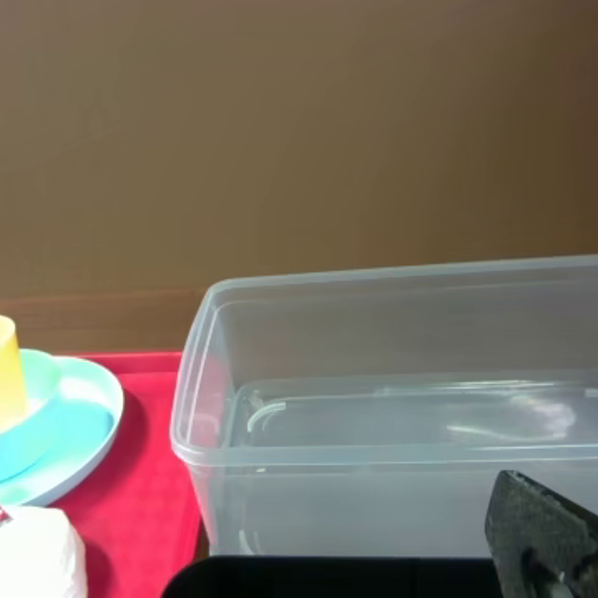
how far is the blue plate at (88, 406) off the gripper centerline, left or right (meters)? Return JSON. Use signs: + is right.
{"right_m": -0.110}
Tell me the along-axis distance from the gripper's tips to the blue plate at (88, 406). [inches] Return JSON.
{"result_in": 10.7}
